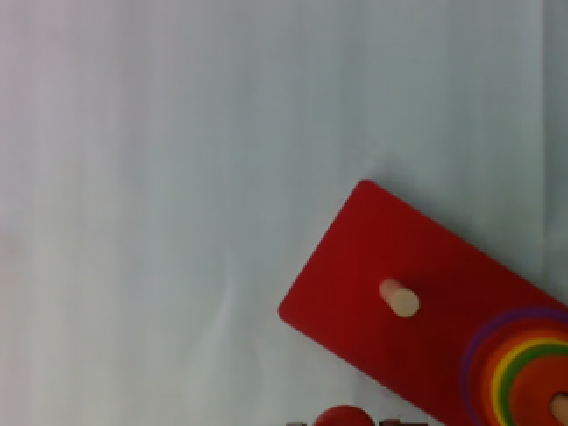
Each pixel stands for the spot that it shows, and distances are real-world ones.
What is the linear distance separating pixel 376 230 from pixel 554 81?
0.285ft

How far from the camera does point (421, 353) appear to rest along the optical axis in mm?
276

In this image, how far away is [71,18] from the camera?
296 mm

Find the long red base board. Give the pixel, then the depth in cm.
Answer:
(402,262), 27.8 cm

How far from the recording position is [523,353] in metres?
0.24

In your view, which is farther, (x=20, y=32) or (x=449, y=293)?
(x=20, y=32)

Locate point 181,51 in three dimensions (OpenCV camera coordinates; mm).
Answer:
(-37, -59, 294)

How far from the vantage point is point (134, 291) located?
0.960 ft

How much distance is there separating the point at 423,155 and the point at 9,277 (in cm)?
15.6

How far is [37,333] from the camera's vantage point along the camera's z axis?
294 mm

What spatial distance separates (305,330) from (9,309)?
0.11m

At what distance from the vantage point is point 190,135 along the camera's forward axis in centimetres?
29.3

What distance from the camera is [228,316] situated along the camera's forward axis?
11.42 inches

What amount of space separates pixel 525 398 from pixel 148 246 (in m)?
0.14

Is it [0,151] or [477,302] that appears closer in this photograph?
[477,302]

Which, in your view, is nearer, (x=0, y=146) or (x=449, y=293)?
(x=449, y=293)

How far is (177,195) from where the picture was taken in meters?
0.29

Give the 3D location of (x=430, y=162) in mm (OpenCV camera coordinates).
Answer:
(54, -19, 287)
